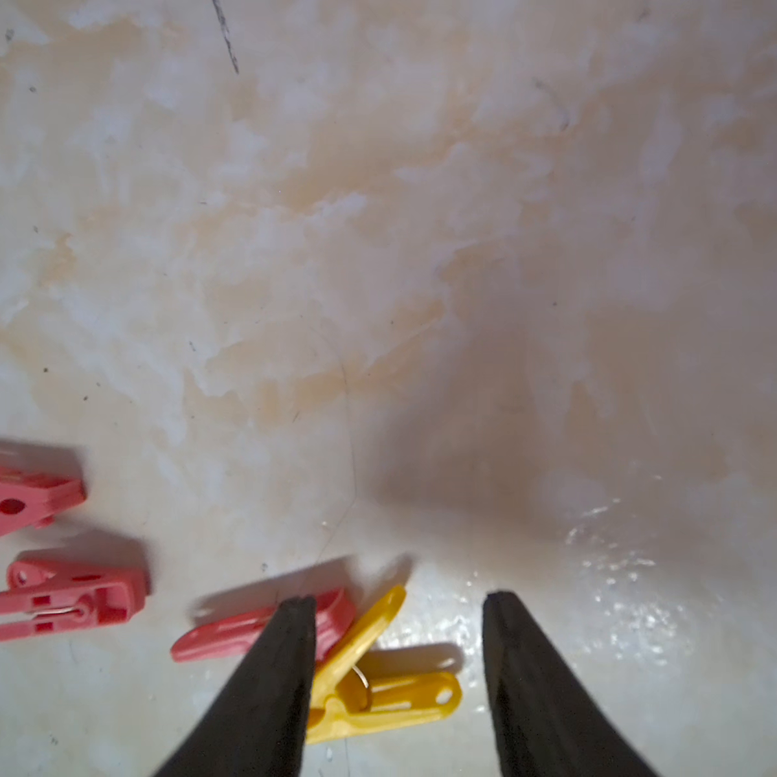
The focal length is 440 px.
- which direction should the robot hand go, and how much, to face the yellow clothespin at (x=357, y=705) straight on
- You'd go 1.5 centimeters left and 4.0 centimeters down.
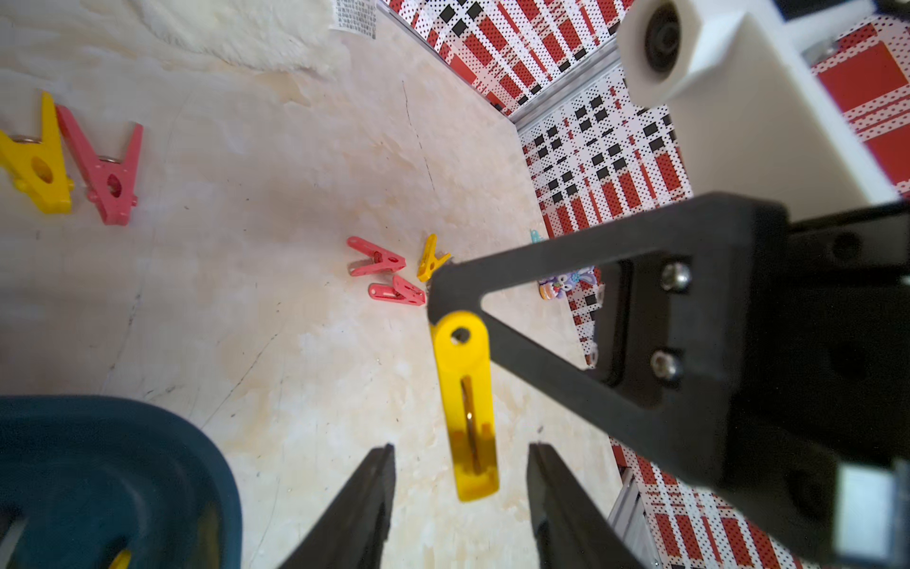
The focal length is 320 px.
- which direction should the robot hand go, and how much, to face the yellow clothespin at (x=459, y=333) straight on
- You'd go 0.0 centimeters left and 4.2 centimeters up.
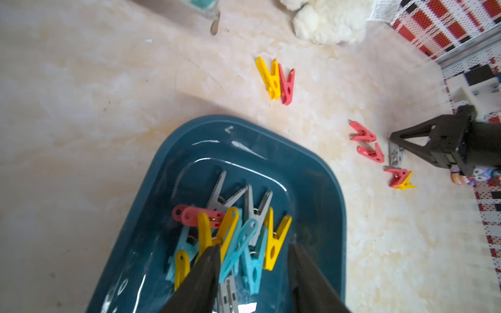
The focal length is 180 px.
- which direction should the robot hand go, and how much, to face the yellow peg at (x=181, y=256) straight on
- You'd go 5.5 centimeters left and 3.7 centimeters down.
